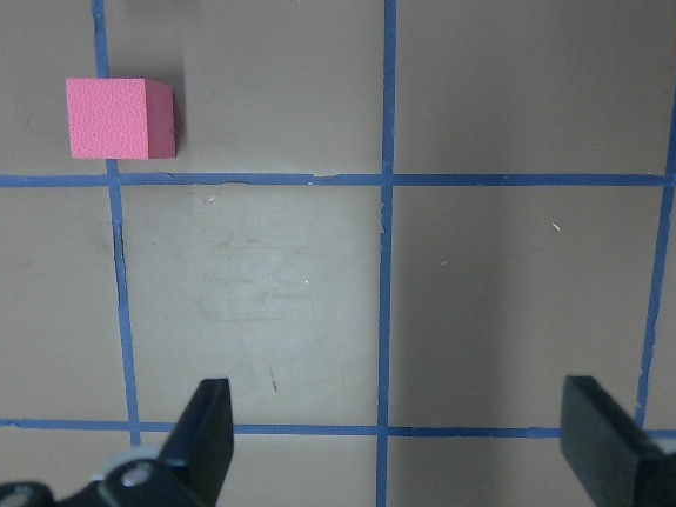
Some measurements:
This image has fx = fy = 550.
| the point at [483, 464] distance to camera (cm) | 52.4 |
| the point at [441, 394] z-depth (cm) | 51.1 |
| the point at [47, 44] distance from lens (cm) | 46.6 |
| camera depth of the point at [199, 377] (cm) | 52.3 |
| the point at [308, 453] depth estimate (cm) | 53.3 |
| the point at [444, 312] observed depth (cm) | 49.4 |
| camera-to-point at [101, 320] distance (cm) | 51.6 |
